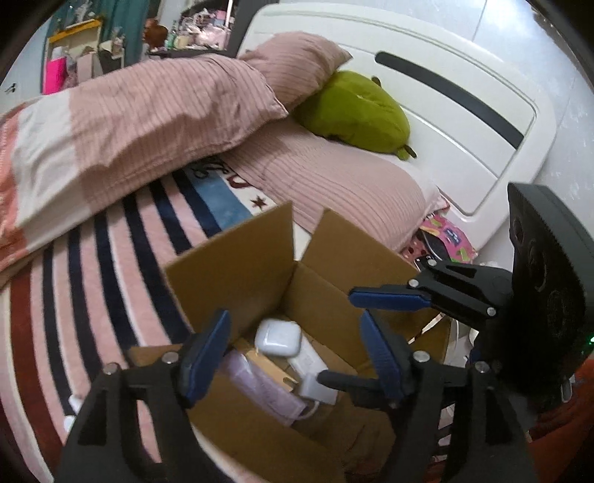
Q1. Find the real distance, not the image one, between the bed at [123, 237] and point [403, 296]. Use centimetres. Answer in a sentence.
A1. I'd say 40.6 centimetres.

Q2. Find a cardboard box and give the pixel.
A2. [237, 268]

